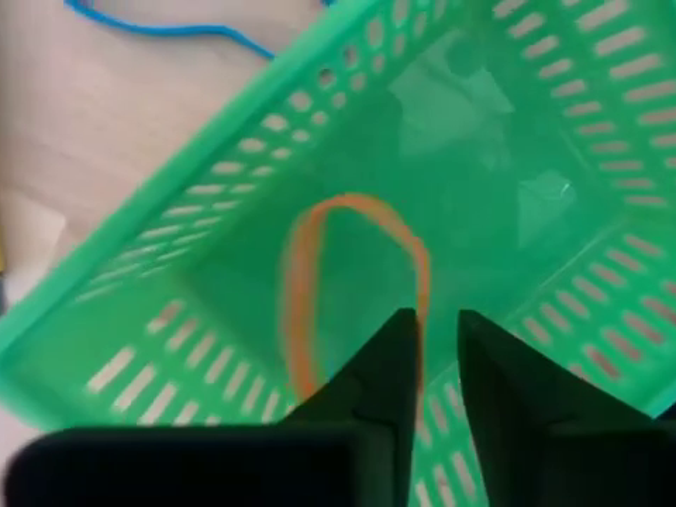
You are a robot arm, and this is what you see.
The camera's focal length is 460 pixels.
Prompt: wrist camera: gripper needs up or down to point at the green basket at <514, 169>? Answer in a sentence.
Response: In the gripper's camera frame, the direction toward the green basket at <514, 169> is up.

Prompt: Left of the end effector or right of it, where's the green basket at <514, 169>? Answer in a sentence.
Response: For alignment with the green basket at <514, 169>, the direction of travel is right.

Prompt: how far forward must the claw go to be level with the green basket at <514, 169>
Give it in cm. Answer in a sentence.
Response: The approach-axis offset between the TCP and the green basket at <514, 169> is 5.0 centimetres.

